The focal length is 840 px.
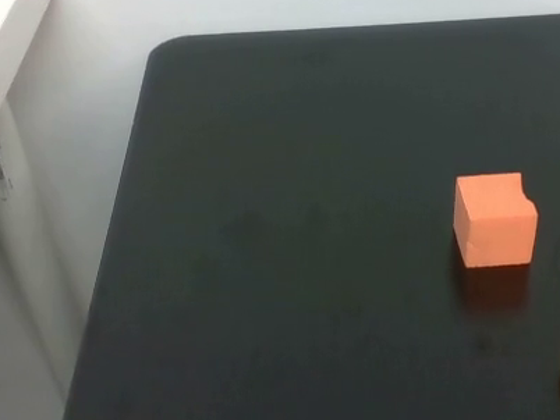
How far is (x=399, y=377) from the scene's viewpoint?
1.390 ft

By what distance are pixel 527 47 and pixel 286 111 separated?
20.7cm

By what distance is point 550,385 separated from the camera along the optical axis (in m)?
0.414

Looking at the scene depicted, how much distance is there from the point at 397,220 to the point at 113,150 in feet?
1.249

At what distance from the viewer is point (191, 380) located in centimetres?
43.3

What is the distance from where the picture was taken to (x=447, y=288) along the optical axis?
1.543 ft

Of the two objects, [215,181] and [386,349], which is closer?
[386,349]

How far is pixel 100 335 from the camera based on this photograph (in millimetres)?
462

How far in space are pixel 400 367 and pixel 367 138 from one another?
206 millimetres

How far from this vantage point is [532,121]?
1.939ft

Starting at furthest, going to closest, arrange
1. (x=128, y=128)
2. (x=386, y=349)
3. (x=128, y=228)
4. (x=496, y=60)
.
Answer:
(x=128, y=128) → (x=496, y=60) → (x=128, y=228) → (x=386, y=349)

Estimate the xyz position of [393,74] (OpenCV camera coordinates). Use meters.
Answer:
(0.088, -0.105, 0.652)

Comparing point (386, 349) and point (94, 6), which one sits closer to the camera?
point (386, 349)

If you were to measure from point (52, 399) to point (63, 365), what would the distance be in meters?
0.117

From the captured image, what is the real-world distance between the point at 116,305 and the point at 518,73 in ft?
1.171

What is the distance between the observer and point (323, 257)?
0.496 metres

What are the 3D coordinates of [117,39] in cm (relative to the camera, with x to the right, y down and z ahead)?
(-13.9, -14.7, 74.0)

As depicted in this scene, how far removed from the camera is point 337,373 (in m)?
0.429

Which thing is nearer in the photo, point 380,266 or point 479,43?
point 380,266

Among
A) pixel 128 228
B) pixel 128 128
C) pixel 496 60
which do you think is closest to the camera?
pixel 128 228

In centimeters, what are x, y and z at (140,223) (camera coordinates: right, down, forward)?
(-8.7, 0.8, 53.3)

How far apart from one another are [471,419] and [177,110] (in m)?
0.333

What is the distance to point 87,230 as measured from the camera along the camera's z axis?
0.879 metres
